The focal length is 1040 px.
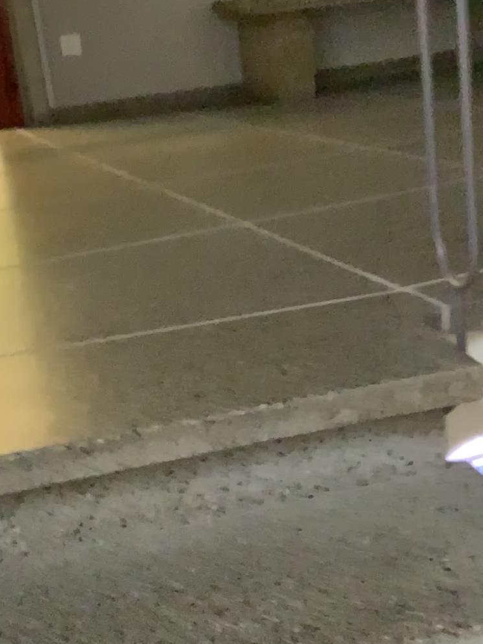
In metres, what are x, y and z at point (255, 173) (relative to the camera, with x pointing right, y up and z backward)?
(0.04, 0.41, -2.88)

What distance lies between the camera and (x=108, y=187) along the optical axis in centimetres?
290

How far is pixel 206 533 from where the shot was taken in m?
1.32

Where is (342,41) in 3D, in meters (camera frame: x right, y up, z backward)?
(0.46, 1.28, -4.72)

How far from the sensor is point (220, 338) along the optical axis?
1553 mm

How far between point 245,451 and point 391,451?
0.66ft

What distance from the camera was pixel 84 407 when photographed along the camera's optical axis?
1.36m

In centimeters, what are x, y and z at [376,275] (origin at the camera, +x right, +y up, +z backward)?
(24, 8, -181)

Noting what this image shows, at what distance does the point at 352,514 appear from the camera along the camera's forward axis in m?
1.34

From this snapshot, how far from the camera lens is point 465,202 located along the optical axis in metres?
1.59

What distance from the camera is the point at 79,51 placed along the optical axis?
15.4 ft

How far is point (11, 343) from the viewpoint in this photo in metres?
1.63

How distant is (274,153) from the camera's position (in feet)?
10.4
